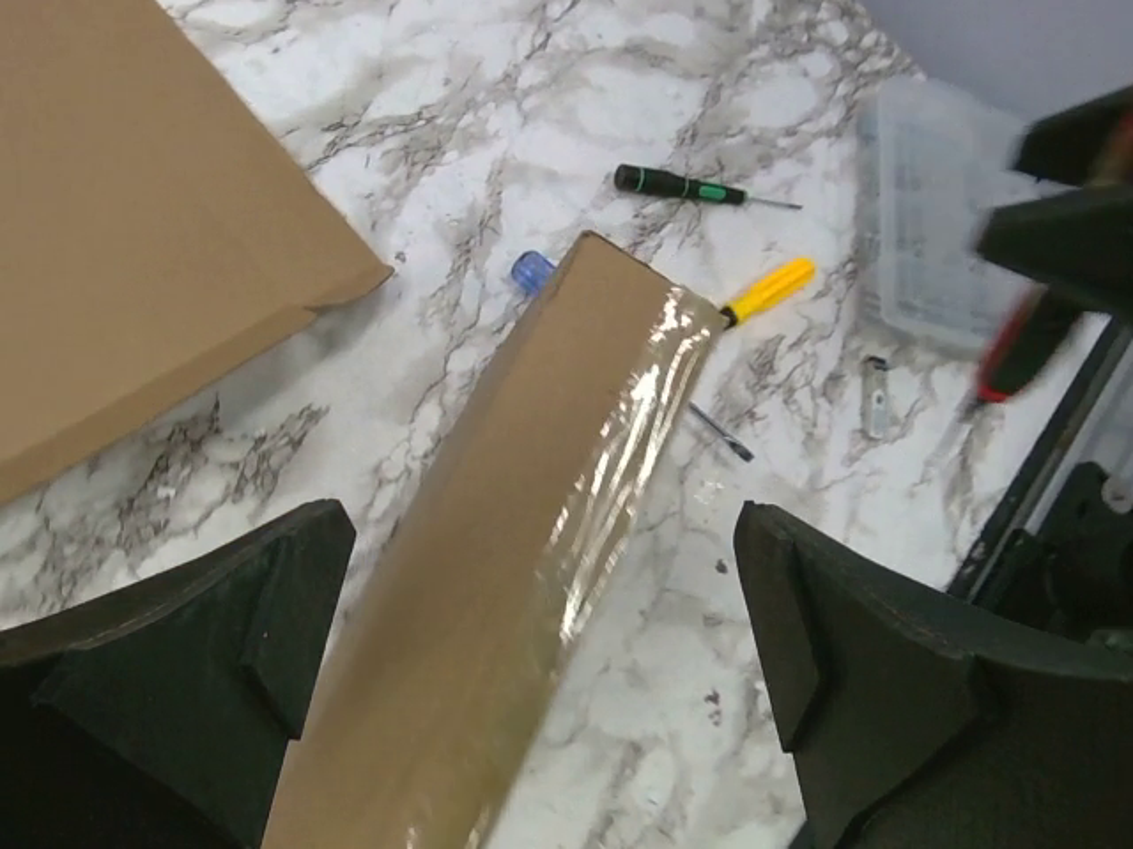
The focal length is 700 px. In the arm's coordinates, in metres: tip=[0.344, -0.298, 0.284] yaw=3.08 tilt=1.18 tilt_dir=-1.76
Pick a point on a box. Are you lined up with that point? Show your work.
Box: at (170, 243)
Going straight down, the gripper lands at: (482, 558)
Error right in the image ≈ -0.147 m
Error up in the image ≈ 0.175 m
Image right, in the arm's axes = (cos(yaw), sin(yaw)) = (cos(3.08), sin(3.08)) = (-0.998, 0.062)
Image up, in the arm's axes = (-sin(yaw), cos(yaw)) = (-0.062, -0.998)
Move = error right × image right + error up × image up = -0.147 × (-0.998, 0.062) + 0.175 × (-0.062, -0.998) = (0.136, -0.184) m
New position = tip + move = (0.344, -0.298) + (0.136, -0.184) = (0.480, -0.482) m
Length of the move = √(0.136² + (-0.184)²) = 0.229 m
Lined up (within 0.02 m)? 0.229 ≥ 0.02, so no
